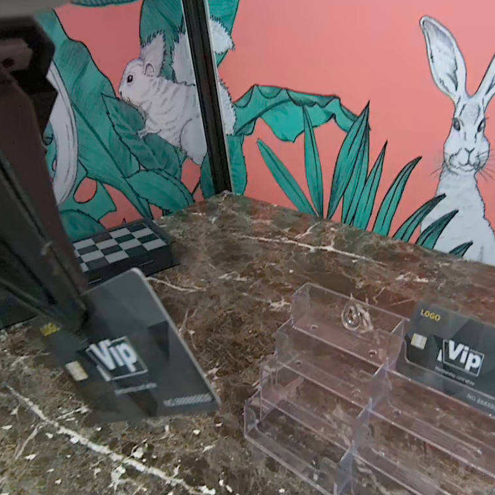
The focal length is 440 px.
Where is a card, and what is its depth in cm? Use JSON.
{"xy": [466, 349], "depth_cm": 31.4}
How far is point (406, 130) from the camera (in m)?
0.658
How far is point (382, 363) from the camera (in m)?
0.338
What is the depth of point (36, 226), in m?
0.152
